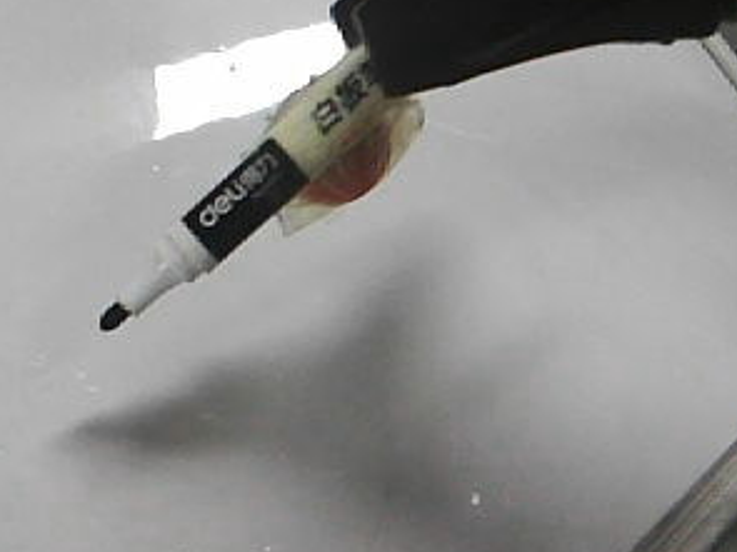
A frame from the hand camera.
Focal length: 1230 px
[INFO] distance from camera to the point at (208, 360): 33 centimeters
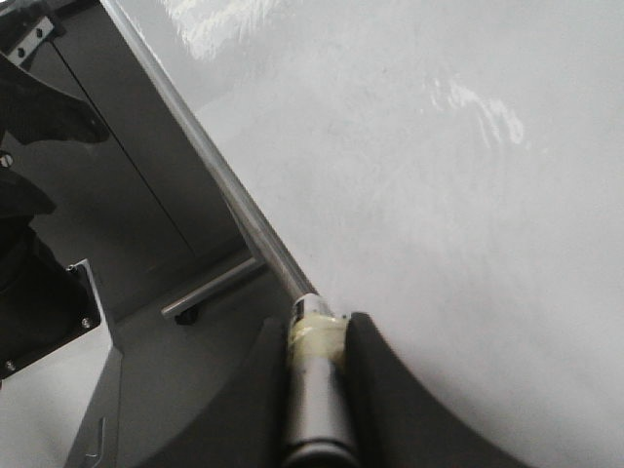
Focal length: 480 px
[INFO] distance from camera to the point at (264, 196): 34 centimeters
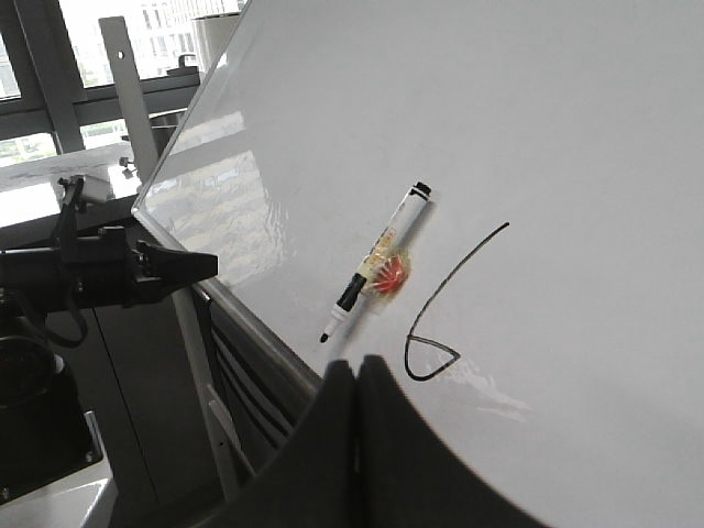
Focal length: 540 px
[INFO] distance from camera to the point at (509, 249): 35 centimeters
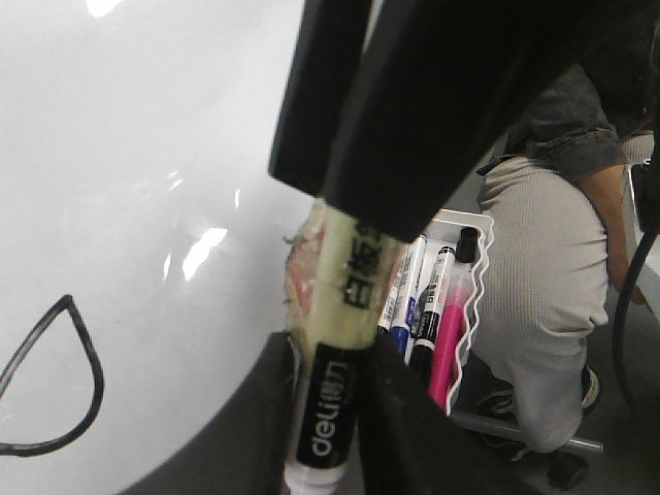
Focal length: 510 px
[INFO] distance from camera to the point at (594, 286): 65 centimeters
